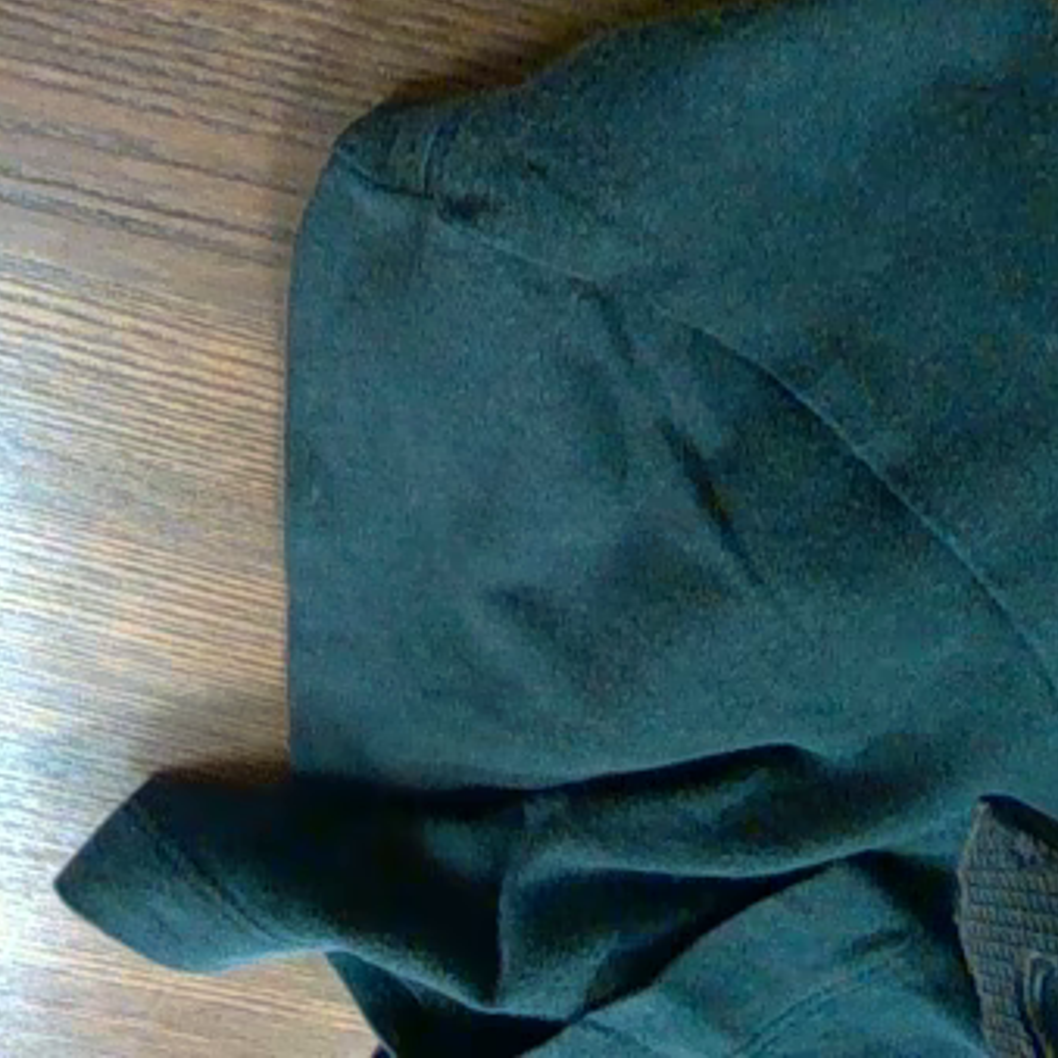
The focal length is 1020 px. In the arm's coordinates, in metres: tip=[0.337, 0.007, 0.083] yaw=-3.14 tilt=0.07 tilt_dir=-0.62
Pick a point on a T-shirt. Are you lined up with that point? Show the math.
T-shirt: at (869, 491)
Spot straight below the gripper: (499, 483)
Error right in the image ≈ 0.063 m
Error up in the image ≈ 0.002 m
Image right, in the arm's axes = (cos(yaw), sin(yaw)) = (cos(-3.14), sin(-3.14)) = (-1.000, -0.002)
Image up, in the arm's axes = (-sin(yaw), cos(yaw)) = (0.002, -1.000)
Move = error right × image right + error up × image up = 0.063 × (-1.000, -0.002) + 0.002 × (0.002, -1.000) = (-0.063, -0.002) m
Goal = tip + move = (0.337, 0.007) + (-0.063, -0.002) = (0.274, 0.005) m
Distance to move = √((-0.063)² + (-0.002)²) = 0.063 m
Lined up (within 0.02 m)? 0.063 ≥ 0.02, so no
